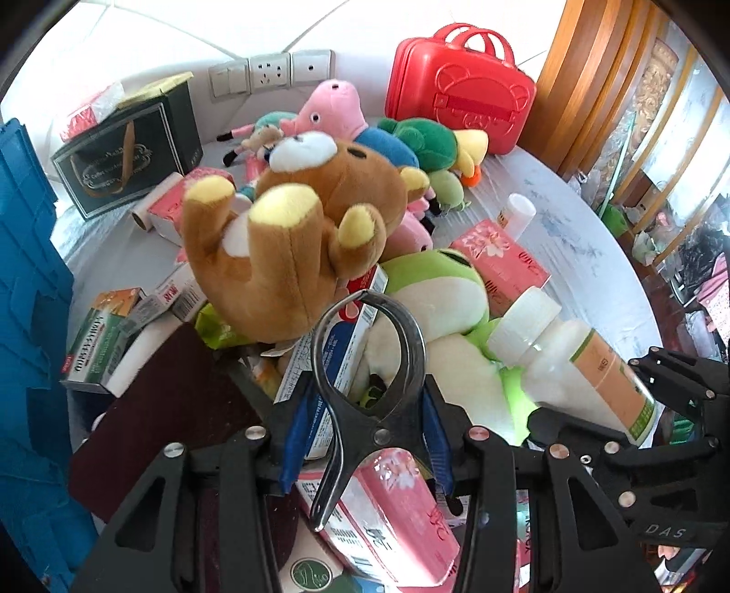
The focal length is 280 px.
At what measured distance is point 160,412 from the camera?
0.14m

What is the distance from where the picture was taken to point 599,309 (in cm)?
34.9

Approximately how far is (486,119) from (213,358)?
0.59m

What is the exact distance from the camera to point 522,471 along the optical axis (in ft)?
0.20

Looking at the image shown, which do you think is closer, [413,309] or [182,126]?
[413,309]

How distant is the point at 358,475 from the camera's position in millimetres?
132

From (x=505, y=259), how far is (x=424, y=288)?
0.16 m

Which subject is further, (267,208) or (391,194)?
(391,194)

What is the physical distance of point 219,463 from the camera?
6.6 cm

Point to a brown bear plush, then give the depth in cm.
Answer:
[291,228], 10.4 cm

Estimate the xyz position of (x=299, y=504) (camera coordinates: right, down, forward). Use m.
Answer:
(-0.044, 0.134, 0.157)

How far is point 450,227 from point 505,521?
0.38 metres

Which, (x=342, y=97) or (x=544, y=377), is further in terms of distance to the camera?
(x=342, y=97)

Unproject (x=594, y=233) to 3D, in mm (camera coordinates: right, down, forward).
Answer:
(529, -176, 458)

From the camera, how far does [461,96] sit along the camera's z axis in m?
0.37

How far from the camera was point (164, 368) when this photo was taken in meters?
0.15

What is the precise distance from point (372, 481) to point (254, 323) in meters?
0.11

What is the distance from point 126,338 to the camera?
222 mm
